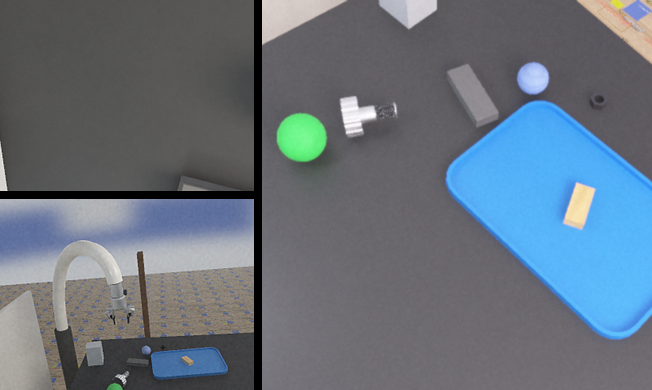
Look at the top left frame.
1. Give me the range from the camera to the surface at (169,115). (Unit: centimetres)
26.5 centimetres
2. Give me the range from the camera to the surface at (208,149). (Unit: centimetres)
26.7 centimetres
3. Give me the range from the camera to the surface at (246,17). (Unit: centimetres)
25.3 centimetres
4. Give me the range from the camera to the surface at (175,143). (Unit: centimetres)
26.7 centimetres
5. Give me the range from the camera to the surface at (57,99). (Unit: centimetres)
26.8 centimetres
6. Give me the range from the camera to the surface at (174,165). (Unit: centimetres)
26.9 centimetres
